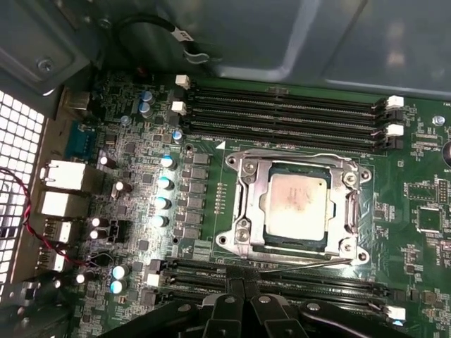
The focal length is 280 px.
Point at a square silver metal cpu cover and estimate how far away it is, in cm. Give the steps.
Pixel: (297, 197)
Edge pixels: (294, 238), (298, 175)
Apparent size = √((298 − 294)² + (238 − 175)²) = 63 px
Physical size ≈ 4.2 cm
Depth = focal length × physical size / apparent size = 280 × 4.2 / 63 = 18.7 cm
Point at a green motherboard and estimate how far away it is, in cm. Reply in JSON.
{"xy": [404, 227], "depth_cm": 18.9}
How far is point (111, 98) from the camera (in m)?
0.211
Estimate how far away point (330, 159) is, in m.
0.196
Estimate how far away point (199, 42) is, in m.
0.181
